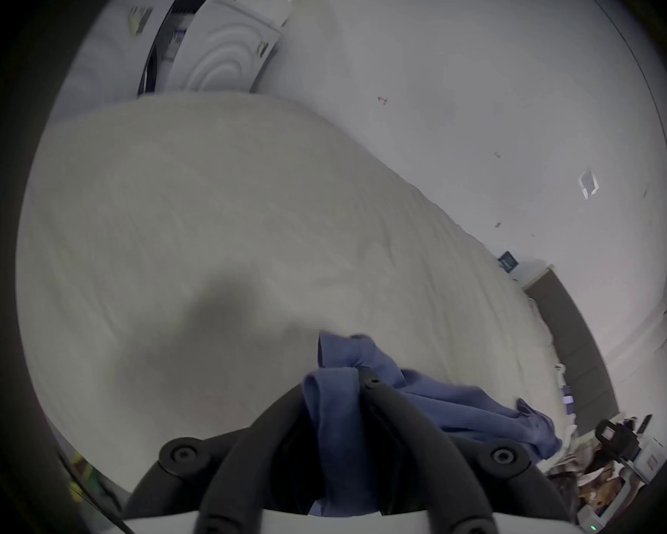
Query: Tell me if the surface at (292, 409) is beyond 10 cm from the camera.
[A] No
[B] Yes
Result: A
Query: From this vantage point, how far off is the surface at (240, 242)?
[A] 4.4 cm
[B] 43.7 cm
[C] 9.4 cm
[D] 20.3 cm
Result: D
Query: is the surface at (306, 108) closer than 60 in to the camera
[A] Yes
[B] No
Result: A
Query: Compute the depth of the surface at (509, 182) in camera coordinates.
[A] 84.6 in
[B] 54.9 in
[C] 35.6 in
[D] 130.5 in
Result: C
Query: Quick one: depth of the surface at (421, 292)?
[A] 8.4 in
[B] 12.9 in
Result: B
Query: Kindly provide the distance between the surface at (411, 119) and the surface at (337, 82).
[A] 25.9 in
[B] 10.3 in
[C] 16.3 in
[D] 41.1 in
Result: C
